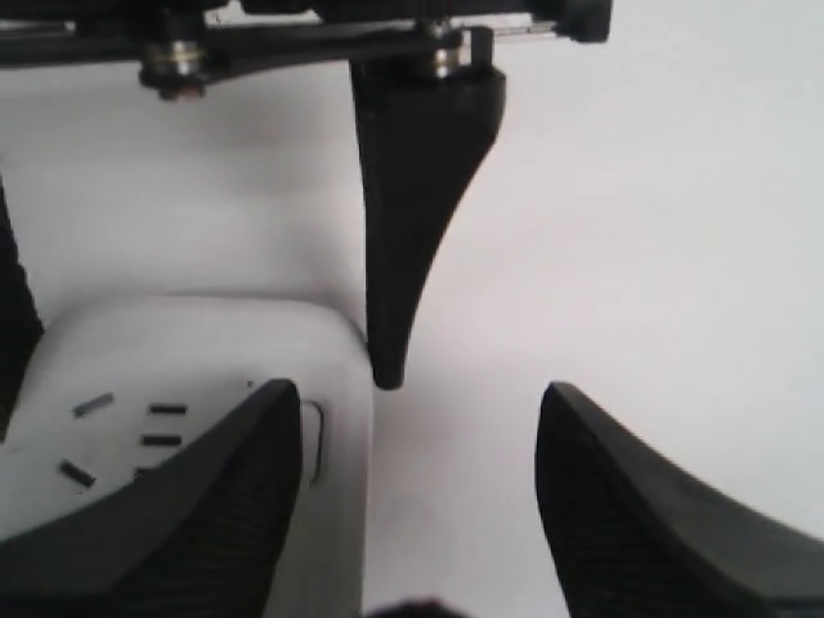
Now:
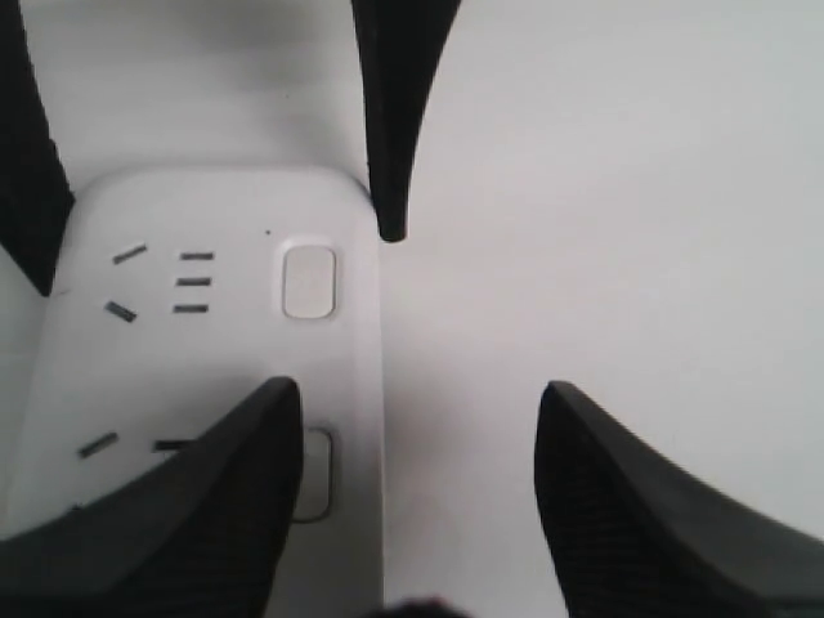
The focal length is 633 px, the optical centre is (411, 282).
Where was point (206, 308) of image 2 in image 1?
hidden
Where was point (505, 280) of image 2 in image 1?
[510, 423]
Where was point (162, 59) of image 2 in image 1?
[156, 157]
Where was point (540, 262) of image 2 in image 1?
hidden
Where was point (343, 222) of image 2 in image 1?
[334, 371]
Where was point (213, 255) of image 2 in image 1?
[185, 409]
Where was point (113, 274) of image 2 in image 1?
[72, 429]
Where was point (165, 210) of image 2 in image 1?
[138, 352]
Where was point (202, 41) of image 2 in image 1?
[200, 139]
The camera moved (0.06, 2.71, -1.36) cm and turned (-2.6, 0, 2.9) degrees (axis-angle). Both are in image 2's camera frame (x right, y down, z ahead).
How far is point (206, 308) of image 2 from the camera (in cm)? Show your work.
In image 1: hidden, so can't triangulate
Estimated depth ≈ 13.6 cm
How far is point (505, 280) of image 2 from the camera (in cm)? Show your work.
In image 1: (510, 423)
Lens distortion: small
Corrected for the turn = (510, 423) rotated by (2.6, 0, -2.9) degrees = (515, 388)
Disparity in y = 388 − 280 = 108 px
Pixels from centre = 388 − 282 = 106 px
Depth = (focal length × move down − pixels from centre × move ahead) ÷ disparity = (633 × 2.71 − 106 × (-1.36)) ÷ 108 = (1715.43 − (-144.16)) ÷ 108 = 1859.59 ÷ 108 = 17.2 cm
